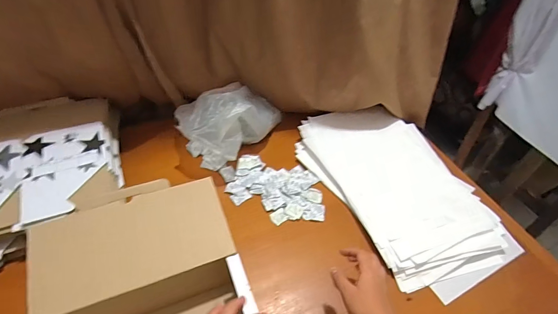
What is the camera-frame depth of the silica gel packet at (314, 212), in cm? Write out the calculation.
Edges: (303, 212), (325, 212)
Physical size across the line of sight ≈ 4.4 cm
Apparent size = 325 − 303 = 22 px
Focal length ≈ 340 px
Distance = focal length × physical size / apparent size = 340 × 4.4 / 22 = 68.0 cm
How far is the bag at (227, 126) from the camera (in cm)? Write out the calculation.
Edges: (186, 149), (267, 100)
Physical size across the line of sight ≈ 21.0 cm
Apparent size = √((267 − 186)² + (149 − 100)²) = 95 px
Distance = focal length × physical size / apparent size = 340 × 21.0 / 95 = 75.2 cm
